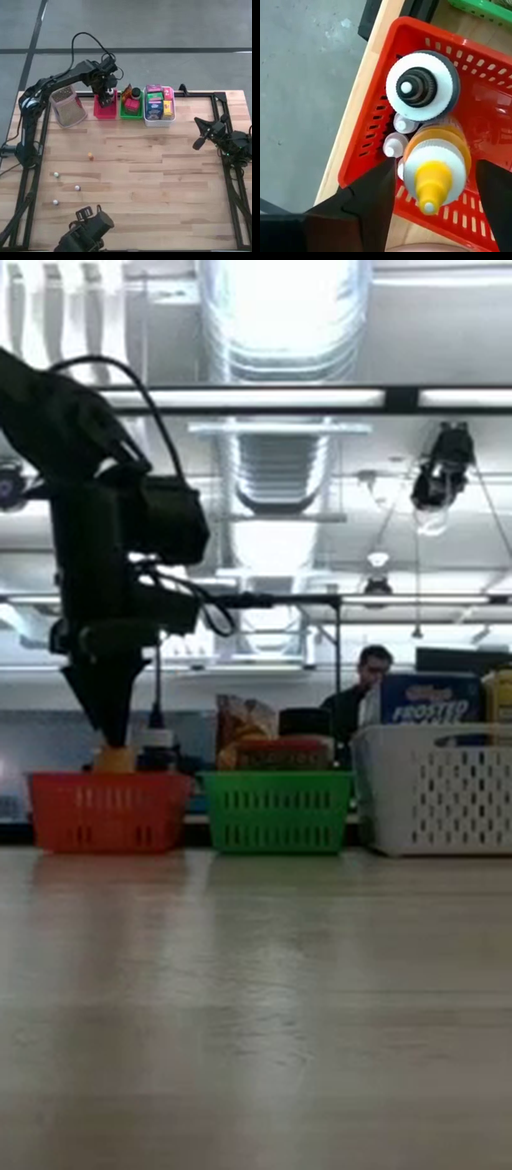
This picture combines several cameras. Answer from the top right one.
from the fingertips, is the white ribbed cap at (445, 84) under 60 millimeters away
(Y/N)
Y.
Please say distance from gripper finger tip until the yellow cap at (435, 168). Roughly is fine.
2 centimeters in a straight line.
